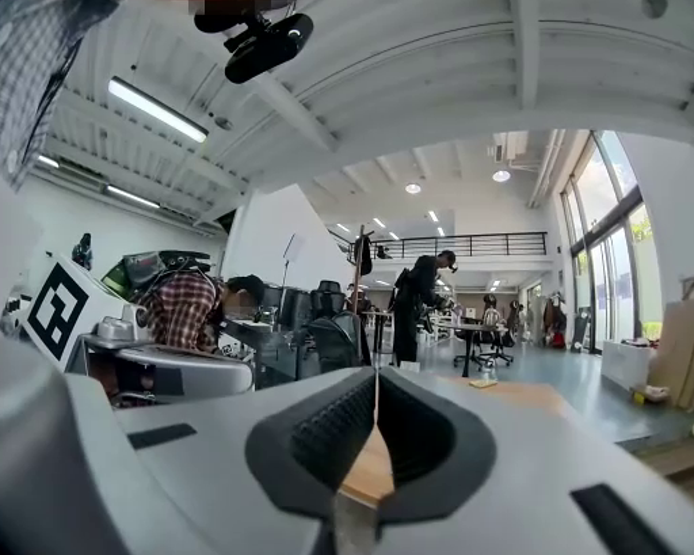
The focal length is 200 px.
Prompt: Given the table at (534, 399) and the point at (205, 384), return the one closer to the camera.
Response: point at (205, 384)

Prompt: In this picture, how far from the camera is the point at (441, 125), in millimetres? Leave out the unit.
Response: 1384

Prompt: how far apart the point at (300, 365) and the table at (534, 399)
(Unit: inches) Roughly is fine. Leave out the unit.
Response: 74

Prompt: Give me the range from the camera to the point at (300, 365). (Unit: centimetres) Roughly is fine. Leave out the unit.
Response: 195

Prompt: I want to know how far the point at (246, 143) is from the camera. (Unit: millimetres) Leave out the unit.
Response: 2220

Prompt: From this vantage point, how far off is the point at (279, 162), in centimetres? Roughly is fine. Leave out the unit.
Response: 258

